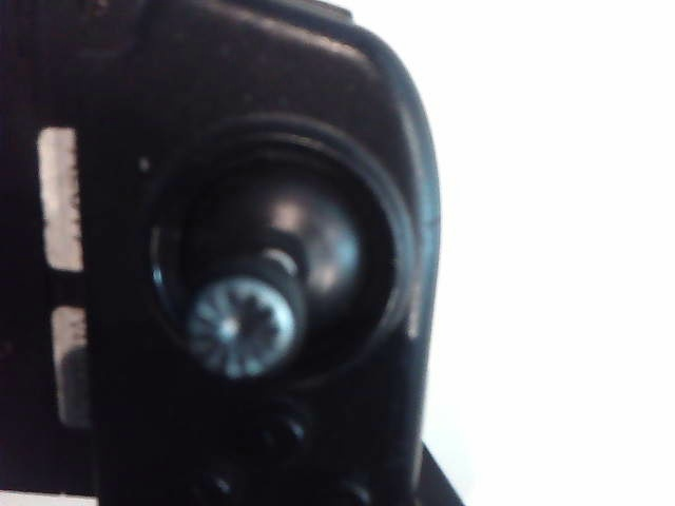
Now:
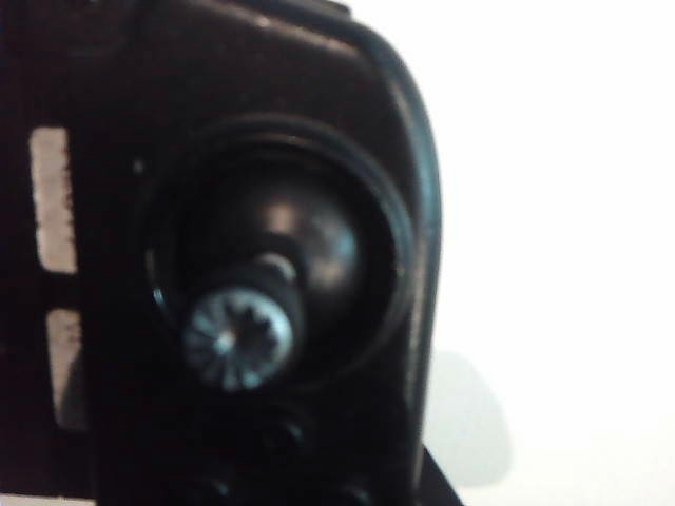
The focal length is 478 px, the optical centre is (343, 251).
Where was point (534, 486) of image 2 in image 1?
out of view
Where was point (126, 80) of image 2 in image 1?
moved
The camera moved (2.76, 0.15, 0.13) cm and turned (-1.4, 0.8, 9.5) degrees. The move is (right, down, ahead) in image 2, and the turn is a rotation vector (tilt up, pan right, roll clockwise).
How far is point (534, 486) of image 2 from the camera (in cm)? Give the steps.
Match in image 1: out of view, so can't triangulate
Depth by eye ≈ 11.2 cm
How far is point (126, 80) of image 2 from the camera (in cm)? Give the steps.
Match in image 1: it moved, so can't triangulate
Depth by eye ≈ 6.3 cm
